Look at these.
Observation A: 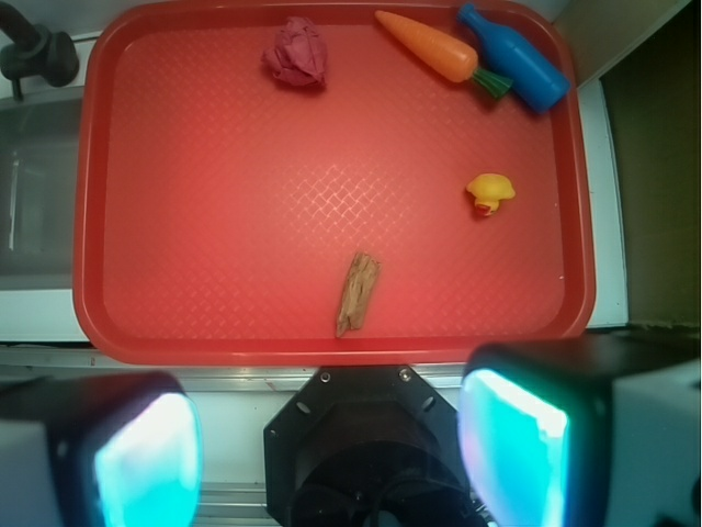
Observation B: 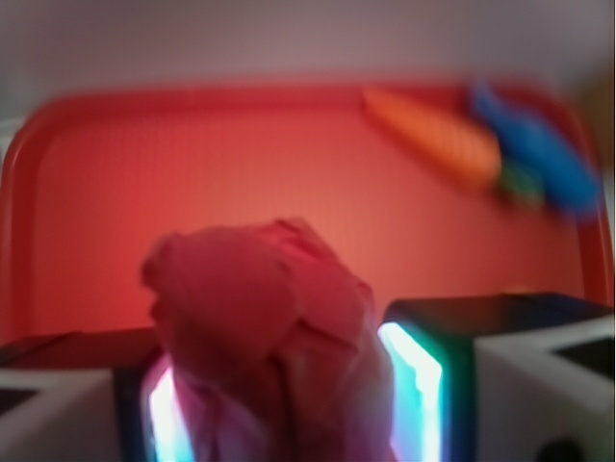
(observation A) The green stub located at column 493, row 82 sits 28 cm from the camera.
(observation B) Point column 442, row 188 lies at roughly 21 cm from the camera.
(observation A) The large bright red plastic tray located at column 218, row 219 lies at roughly 29 cm from the camera.
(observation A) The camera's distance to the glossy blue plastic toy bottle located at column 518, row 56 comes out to 27 cm.
